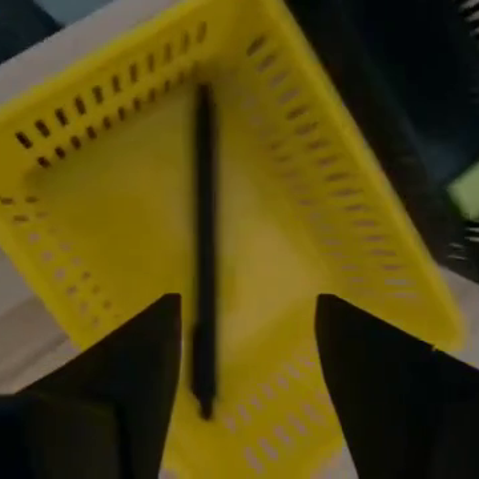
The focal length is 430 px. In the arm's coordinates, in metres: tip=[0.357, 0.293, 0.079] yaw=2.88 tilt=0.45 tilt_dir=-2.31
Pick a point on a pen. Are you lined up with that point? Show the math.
Pen: pixel (204, 240)
Where the gripper would land: (204, 297)
Gap right in the image ≈ 0.001 m
Gap up in the image ≈ 0.024 m
Image right, in the arm's axes = (cos(yaw), sin(yaw)) = (cos(2.88), sin(2.88)) = (-0.966, 0.259)
Image up, in the arm's axes = (-sin(yaw), cos(yaw)) = (-0.259, -0.966)
Move = gap right × image right + gap up × image up = 0.001 × (-0.966, 0.259) + 0.024 × (-0.259, -0.966) = (-0.007, -0.023) m
New position = tip + move = (0.357, 0.293) + (-0.007, -0.023) = (0.350, 0.270) m
Length of the move = √((-0.007)² + (-0.023)²) = 0.024 m
Lined up (within 0.02 m)? 0.024 ≥ 0.02, so no
